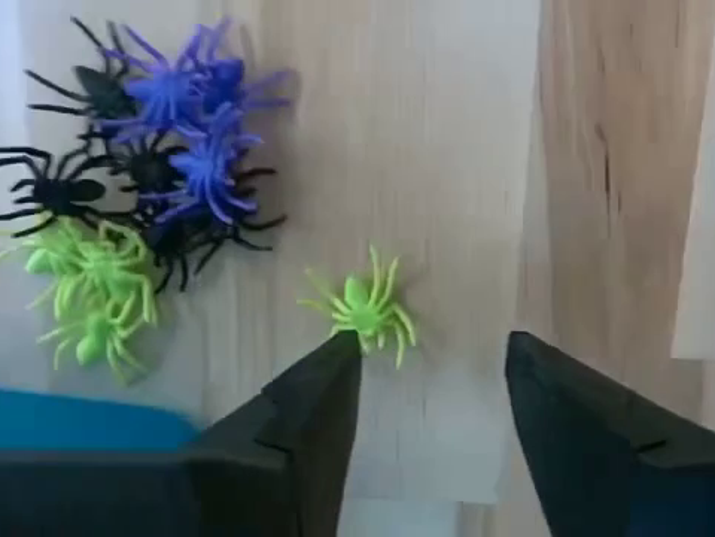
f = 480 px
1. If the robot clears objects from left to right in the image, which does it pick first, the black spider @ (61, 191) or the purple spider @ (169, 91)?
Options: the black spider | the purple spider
the black spider
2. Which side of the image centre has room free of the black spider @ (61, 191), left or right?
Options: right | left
right
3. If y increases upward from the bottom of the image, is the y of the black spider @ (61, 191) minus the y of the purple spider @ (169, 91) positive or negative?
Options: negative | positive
negative
